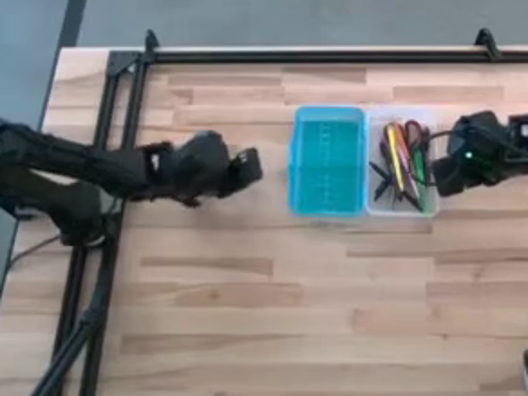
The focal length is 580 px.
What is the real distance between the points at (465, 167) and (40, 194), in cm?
64.6
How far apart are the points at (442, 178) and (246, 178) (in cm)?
31.6
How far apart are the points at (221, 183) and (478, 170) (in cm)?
42.5
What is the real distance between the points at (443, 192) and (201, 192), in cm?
39.4
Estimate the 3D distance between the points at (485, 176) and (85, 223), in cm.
63.6
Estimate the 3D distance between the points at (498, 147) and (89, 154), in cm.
57.3
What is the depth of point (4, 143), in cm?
71.1
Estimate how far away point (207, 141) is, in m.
0.880
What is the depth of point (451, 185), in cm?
91.4
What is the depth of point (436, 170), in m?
0.919
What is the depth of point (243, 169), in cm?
95.1
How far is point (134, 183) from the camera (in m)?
0.834
